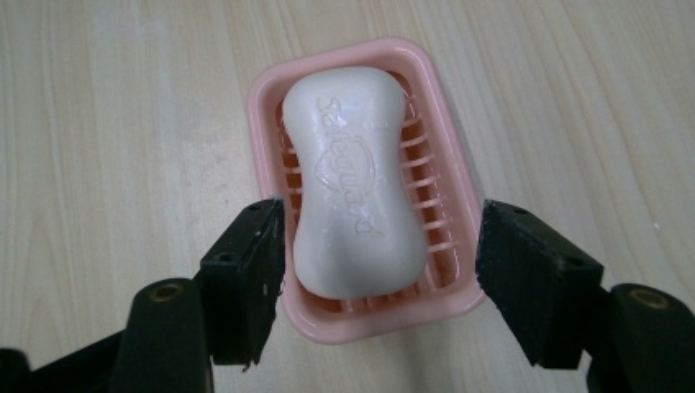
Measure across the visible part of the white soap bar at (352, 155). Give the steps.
Physical size ≈ 8.8 cm
Opposite edges: (345, 67), (364, 297)
Apparent size = √((364 - 345)² + (297 - 67)²) = 231 px
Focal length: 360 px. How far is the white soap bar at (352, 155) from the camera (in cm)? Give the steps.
Distance from the camera = focal length × physical size / apparent size = 360 × 8.8 / 231 = 13.7 cm
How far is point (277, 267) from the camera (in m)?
0.090
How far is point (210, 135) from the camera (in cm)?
18.9
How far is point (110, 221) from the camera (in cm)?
18.4
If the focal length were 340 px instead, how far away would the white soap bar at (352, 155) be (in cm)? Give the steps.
Distance from the camera = focal length × physical size / apparent size = 340 × 8.8 / 231 = 13.0 cm
